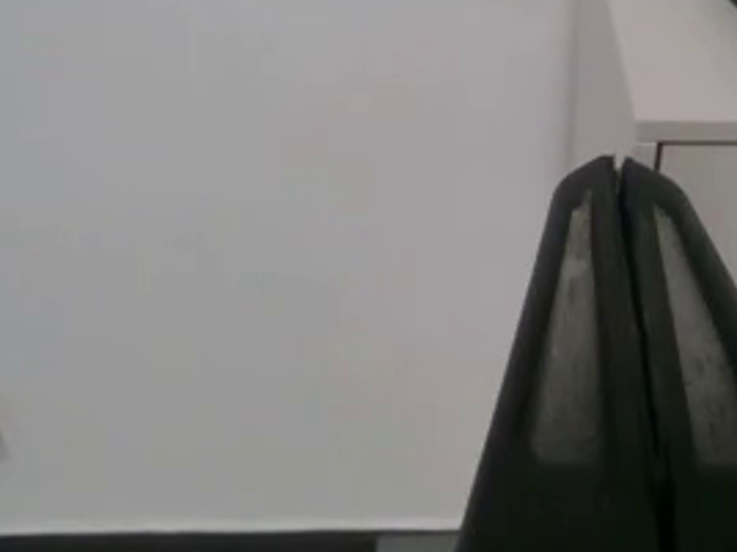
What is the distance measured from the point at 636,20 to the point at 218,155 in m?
0.348

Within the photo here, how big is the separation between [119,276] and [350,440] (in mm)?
243

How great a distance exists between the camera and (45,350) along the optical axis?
761mm

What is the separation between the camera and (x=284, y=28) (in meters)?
0.566

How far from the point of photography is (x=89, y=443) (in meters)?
0.834

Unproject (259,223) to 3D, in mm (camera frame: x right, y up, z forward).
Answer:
(-76, 38, 662)

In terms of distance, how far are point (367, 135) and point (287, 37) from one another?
0.272 ft

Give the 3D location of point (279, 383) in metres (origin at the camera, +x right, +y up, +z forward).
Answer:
(-0.071, -0.088, 0.766)

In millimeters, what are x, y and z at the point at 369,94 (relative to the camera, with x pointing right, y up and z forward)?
(1, 118, 587)

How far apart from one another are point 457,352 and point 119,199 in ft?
0.907

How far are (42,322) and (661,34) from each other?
55.9cm

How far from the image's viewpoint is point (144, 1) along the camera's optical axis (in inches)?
22.25

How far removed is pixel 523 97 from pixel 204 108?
208 mm

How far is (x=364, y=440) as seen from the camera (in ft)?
2.639

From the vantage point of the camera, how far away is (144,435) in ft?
2.699

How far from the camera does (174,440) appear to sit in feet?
2.699

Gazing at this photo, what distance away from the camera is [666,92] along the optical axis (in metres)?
0.304

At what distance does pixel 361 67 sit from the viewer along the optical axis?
575mm
